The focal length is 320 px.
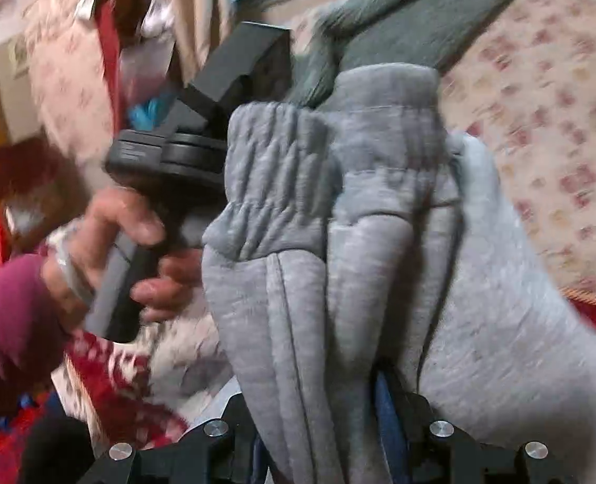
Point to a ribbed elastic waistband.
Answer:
(308, 236)

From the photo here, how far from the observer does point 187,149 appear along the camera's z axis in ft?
0.497

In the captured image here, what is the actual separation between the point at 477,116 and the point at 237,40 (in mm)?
403

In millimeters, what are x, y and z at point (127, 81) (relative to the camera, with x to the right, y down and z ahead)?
(-529, -507, 813)

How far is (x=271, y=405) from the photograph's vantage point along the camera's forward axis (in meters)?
0.078

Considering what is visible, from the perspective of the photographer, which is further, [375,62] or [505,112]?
[375,62]

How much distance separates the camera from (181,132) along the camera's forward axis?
0.539ft

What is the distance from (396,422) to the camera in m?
0.074

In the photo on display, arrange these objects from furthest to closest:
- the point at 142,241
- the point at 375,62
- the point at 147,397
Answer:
1. the point at 375,62
2. the point at 147,397
3. the point at 142,241

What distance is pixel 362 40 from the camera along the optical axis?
50.2 centimetres

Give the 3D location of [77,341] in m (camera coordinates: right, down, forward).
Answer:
(-0.364, 0.147, 0.420)

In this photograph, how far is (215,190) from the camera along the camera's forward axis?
155 mm

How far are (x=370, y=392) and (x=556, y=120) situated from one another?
0.484 metres

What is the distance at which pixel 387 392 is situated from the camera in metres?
0.086

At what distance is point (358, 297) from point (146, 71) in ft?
3.423

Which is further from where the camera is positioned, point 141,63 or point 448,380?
point 141,63

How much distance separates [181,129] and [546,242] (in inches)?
17.53

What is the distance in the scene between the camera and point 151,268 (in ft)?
0.602
